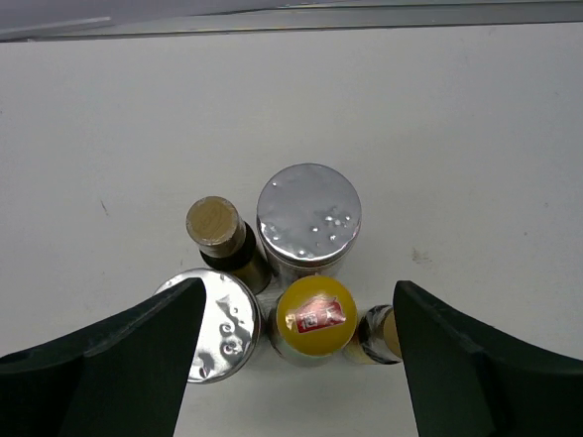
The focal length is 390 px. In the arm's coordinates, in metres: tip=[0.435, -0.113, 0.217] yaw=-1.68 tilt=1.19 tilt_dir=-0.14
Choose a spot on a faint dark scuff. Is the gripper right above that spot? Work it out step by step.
Faint dark scuff: pixel (104, 208)
Spot straight below the gripper: (297, 292)
Gap right in the image ≈ -0.175 m
Gap up in the image ≈ 0.109 m
Image right, in the arm's axes = (cos(yaw), sin(yaw)) = (cos(-1.68), sin(-1.68)) = (-0.109, -0.994)
Image up, in the arm's axes = (-sin(yaw), cos(yaw)) = (0.994, -0.109)
Move = gap right * image right + gap up * image up = -0.175 * (-0.109, -0.994) + 0.109 * (0.994, -0.109) = (0.127, 0.162) m
New position = tip + move = (0.435, -0.113) + (0.127, 0.162) = (0.562, 0.049) m
Length of the move = sqrt(0.127^2 + 0.162^2) = 0.206 m
Lined up (within 0.02 m)? 0.206 >= 0.02, so no
